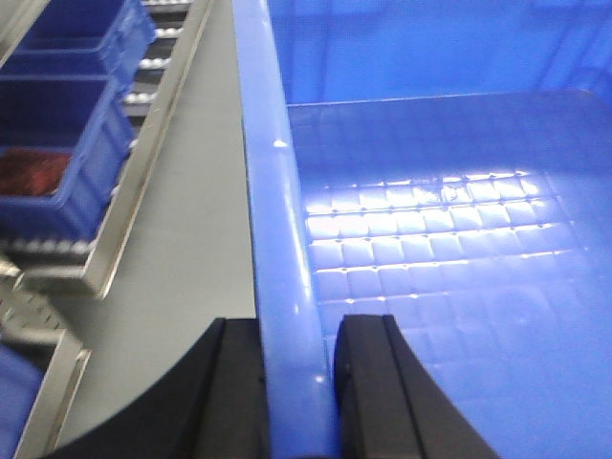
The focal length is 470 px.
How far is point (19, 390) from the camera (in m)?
0.880
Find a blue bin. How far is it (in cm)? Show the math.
Location: (69, 110)
Endpoints: (66, 79), (66, 238)
Size in the image = 238 - 79 = 159 px
Actual size ~ 39.1 cm
Distance from the camera = focal length * actual size / size in the image = 470 * 39.1 / 159 = 115.6 cm
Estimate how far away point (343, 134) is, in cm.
36.1
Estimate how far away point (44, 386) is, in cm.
95.7
